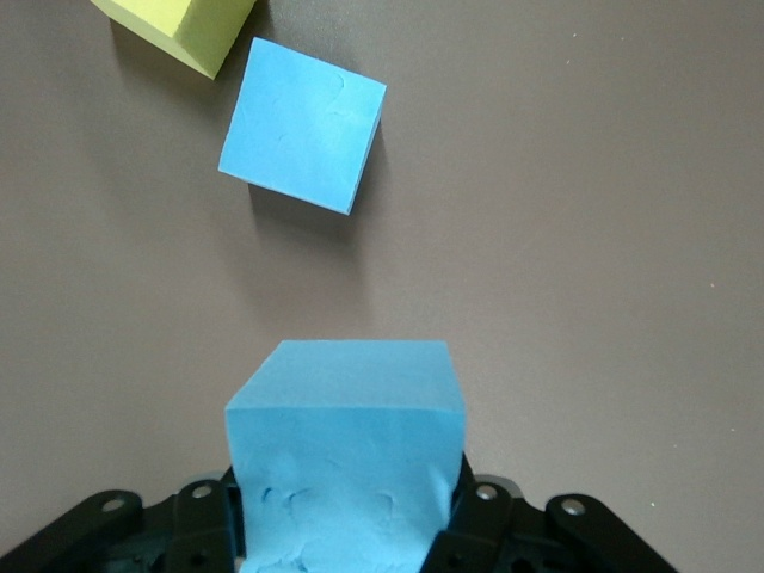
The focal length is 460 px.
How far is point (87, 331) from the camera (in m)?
0.268
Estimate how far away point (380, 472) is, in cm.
11.7
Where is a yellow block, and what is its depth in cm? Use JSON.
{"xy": [197, 30], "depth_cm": 20.9}
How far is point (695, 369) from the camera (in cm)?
29.7
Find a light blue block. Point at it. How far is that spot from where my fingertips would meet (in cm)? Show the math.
Where the fingertips would meet: at (356, 466), depth ≈ 16.4 cm
Light blue block: at (346, 429), depth ≈ 11.4 cm
Forward = object depth − fingertip depth = 11.4 − 16.4 = -5.0 cm
Right of the fingertips ≈ 0.1 cm
Down from the fingertips ≈ -2.8 cm
Distance = √(forward² + right² + down²) = √((-5.0)² + 0.1² + (-2.8)²) = 5.7 cm
